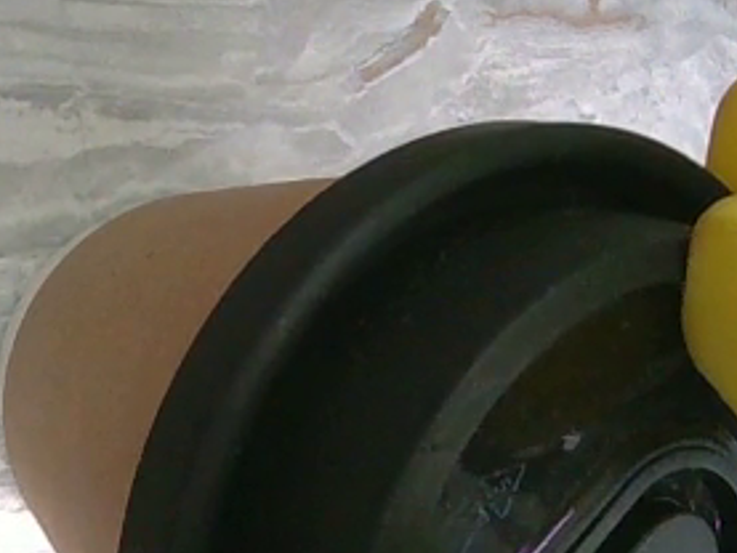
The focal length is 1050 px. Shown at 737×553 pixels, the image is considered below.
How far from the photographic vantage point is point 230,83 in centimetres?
18.4

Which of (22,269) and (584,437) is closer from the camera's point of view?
(584,437)

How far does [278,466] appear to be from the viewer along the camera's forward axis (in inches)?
3.40

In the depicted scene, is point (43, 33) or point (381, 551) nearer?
point (381, 551)

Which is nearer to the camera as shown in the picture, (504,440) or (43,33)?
(504,440)

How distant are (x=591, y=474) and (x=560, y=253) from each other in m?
0.020

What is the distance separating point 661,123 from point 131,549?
0.649 feet

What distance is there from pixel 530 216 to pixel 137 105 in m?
0.094

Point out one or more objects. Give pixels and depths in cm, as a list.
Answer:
- coffee cup (301, 482): 8.5 cm

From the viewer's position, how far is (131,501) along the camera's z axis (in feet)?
0.289

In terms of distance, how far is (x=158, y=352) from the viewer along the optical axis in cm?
11.3

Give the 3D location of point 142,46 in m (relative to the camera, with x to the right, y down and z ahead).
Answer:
(-0.038, -0.038, 0.173)

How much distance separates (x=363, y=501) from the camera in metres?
0.081

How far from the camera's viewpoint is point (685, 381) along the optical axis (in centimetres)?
10.1

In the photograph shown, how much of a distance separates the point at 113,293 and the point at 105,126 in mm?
45

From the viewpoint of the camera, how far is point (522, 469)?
9.0cm

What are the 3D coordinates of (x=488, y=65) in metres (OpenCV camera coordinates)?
(0.024, -0.043, 0.219)

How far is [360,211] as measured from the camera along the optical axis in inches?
3.62
